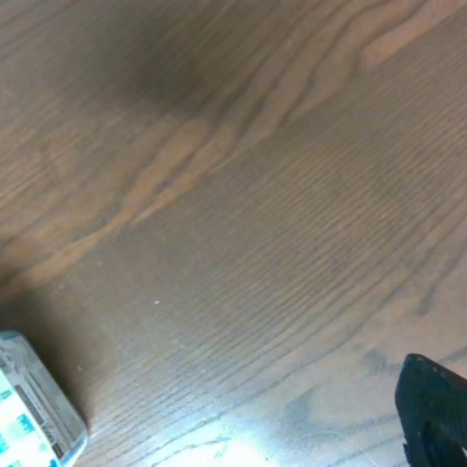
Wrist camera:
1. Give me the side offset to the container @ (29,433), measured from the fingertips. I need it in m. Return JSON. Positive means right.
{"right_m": -0.105}
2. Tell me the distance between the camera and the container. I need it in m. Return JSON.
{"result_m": 0.275}
